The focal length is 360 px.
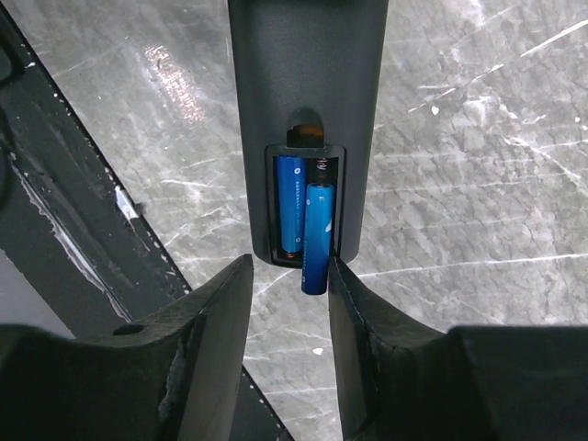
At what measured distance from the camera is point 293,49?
101 millimetres

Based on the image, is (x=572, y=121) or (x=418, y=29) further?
(x=572, y=121)

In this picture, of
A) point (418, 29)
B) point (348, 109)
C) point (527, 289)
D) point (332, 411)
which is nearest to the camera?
point (348, 109)

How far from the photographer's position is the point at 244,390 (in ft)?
1.194

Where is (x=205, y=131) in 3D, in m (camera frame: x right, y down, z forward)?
(-0.076, -0.069, 0.286)

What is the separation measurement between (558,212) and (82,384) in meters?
0.380

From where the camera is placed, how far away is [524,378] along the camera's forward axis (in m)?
0.031

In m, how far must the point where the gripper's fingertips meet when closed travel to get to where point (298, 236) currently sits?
0.020

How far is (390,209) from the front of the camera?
1.028ft

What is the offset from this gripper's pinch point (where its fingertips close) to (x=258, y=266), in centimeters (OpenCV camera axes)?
(-3.2, 2.5, 17.5)

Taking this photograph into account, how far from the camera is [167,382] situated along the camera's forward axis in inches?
2.30

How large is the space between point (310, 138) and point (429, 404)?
88mm

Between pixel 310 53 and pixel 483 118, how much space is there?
243mm

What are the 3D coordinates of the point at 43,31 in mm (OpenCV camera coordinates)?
(-187, -136, 260)

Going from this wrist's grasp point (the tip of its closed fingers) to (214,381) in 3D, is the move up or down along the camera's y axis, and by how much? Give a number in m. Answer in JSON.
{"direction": "down", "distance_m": 0.022}

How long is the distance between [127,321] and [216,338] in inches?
11.21

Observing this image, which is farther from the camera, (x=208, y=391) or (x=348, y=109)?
(x=348, y=109)

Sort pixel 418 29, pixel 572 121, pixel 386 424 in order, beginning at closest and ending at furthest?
pixel 386 424
pixel 418 29
pixel 572 121

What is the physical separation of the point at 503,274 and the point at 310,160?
0.973 ft

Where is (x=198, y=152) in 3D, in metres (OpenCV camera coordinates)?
(-0.082, -0.053, 0.291)

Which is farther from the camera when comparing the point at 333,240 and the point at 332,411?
the point at 332,411

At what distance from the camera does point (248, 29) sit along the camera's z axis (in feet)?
0.331

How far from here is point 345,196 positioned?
12.5cm

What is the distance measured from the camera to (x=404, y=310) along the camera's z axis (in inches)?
13.58

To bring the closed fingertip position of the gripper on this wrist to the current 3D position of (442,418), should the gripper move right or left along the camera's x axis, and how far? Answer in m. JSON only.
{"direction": "right", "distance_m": 0.020}

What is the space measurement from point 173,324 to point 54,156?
0.278m

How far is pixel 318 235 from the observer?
130mm
